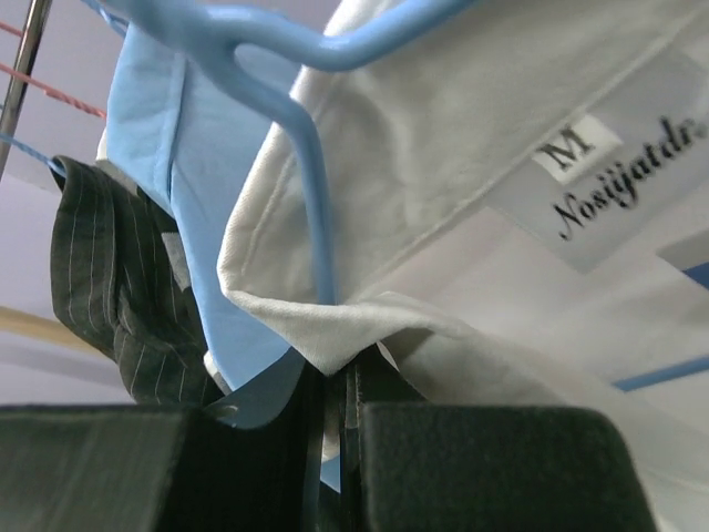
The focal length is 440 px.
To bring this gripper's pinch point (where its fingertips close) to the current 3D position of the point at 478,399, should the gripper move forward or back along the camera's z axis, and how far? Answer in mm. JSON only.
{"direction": "back", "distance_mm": 20}

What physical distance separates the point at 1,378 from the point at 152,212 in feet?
1.389

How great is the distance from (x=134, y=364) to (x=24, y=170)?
56.8 cm

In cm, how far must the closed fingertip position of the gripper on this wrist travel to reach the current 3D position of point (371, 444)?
11.8

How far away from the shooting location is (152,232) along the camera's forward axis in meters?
0.310

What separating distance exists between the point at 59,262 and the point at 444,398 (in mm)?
289

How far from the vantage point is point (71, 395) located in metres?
0.586

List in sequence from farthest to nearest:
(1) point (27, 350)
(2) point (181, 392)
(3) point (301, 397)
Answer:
(1) point (27, 350)
(2) point (181, 392)
(3) point (301, 397)

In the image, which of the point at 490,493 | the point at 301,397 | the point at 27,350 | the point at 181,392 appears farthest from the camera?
the point at 27,350

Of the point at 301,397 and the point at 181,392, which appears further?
the point at 181,392

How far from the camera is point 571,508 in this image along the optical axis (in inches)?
1.13

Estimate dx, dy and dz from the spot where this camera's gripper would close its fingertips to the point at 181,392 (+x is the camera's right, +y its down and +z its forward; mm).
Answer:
(-109, 60, 133)

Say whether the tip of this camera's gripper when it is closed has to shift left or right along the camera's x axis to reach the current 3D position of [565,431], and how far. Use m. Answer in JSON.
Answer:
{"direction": "right", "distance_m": 0.023}

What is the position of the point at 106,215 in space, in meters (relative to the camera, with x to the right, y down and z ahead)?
(-0.187, -0.042, 0.320)

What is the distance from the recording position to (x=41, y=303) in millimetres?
609

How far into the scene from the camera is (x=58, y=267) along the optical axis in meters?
0.294

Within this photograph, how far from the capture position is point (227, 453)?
1.46 inches

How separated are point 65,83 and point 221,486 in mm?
695

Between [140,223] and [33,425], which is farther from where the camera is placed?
[140,223]

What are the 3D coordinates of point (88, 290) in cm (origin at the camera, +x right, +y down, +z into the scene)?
(-18.7, 1.3, 29.7)

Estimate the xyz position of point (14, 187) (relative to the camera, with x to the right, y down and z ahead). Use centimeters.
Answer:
(-51.7, -12.6, 64.5)

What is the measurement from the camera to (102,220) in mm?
319

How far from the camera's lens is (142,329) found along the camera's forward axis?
0.287m

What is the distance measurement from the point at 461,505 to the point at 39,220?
796mm

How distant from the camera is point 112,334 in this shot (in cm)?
29.2

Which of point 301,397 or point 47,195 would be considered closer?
point 301,397

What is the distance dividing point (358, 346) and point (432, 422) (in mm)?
68
